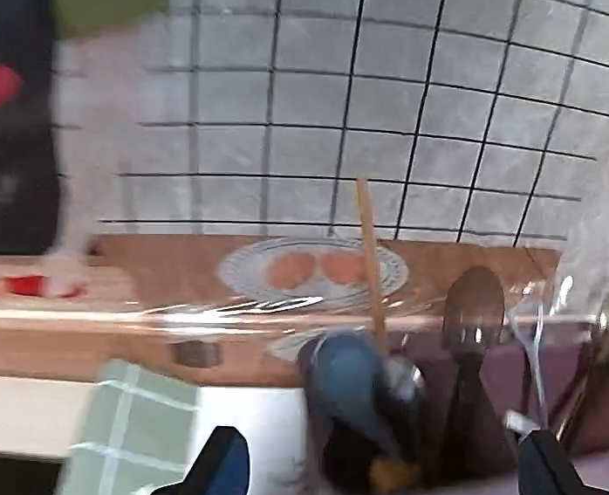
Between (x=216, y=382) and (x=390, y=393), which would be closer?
(x=390, y=393)

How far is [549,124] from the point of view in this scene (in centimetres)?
28.6

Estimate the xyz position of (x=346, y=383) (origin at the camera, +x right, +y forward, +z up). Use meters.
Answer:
(0.019, 0.245, -0.064)

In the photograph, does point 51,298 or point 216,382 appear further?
point 216,382

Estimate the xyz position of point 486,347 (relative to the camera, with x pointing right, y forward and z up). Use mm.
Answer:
(95, 265, -52)

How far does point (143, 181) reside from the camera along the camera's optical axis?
0.300 m

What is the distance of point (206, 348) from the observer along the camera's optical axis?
0.355 metres

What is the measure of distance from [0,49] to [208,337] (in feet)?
0.735

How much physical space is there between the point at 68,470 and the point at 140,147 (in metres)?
0.196

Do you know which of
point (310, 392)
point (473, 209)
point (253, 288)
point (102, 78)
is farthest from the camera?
point (253, 288)

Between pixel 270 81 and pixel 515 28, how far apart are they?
13.3 cm

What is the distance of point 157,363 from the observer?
35.8 centimetres

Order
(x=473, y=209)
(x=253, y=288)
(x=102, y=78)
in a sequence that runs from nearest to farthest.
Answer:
(x=102, y=78), (x=473, y=209), (x=253, y=288)

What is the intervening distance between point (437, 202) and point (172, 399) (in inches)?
8.54

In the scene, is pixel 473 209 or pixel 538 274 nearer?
pixel 473 209

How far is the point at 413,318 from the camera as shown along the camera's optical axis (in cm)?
36.1

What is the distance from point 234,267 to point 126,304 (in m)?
0.080

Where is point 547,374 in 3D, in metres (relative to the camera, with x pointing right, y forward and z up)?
(0.139, 0.279, -0.072)

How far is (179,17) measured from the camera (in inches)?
9.82

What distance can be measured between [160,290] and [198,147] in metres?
0.103

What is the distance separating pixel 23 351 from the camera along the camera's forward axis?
0.350 metres

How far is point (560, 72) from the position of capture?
268 millimetres

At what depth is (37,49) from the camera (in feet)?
0.824
